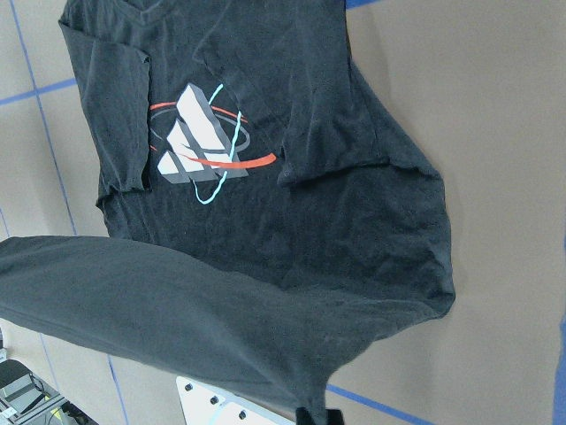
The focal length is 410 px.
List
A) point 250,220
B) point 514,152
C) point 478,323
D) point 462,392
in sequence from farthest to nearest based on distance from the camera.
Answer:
1. point 250,220
2. point 462,392
3. point 478,323
4. point 514,152

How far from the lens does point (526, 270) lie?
30.8 centimetres

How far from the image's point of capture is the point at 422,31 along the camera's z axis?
30.5 cm

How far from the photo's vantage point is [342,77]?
0.344m

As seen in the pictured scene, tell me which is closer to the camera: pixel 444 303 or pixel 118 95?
pixel 444 303

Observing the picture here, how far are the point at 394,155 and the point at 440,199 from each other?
0.052m

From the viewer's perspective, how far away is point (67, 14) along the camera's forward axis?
569 mm

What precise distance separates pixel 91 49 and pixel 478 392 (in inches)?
24.10

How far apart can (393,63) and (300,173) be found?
13.3cm

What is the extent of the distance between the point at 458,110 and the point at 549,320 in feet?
0.566

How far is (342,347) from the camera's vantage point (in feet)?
0.641

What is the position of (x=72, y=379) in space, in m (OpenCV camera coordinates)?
(-0.538, 0.427, 1.035)

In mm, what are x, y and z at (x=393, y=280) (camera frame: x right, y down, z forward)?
(101, 64, 376)

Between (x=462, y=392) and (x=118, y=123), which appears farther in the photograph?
(x=118, y=123)

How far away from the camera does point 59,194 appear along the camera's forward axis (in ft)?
2.509

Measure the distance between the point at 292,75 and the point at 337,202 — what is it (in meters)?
0.125

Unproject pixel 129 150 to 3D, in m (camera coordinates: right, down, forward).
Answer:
(-0.218, -0.086, 0.578)

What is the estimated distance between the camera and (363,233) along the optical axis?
0.384m

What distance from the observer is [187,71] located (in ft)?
1.519

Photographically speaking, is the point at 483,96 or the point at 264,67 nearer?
the point at 483,96

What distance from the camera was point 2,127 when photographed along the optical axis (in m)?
0.843

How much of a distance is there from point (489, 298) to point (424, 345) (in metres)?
0.082

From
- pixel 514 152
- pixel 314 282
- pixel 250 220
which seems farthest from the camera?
pixel 250 220
